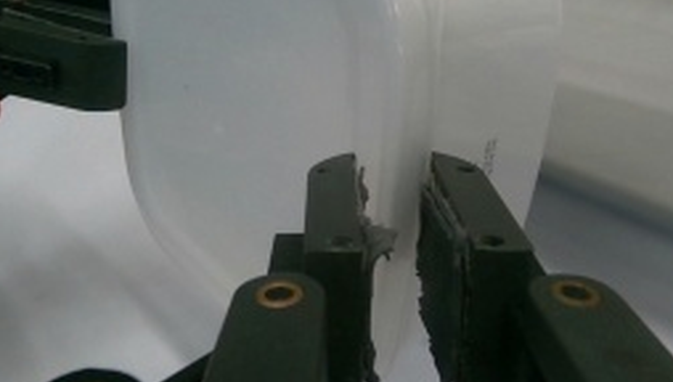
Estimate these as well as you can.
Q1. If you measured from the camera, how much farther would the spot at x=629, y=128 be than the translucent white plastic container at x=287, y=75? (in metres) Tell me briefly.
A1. by 0.10 m

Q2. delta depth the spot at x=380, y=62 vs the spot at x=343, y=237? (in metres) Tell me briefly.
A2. By about 0.03 m.

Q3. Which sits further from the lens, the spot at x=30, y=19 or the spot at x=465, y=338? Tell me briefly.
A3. The spot at x=30, y=19, I'd say.

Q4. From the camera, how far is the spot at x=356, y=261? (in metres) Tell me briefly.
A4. The depth is 0.08 m.

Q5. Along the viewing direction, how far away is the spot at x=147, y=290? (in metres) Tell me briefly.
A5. I'd say 0.29 m.

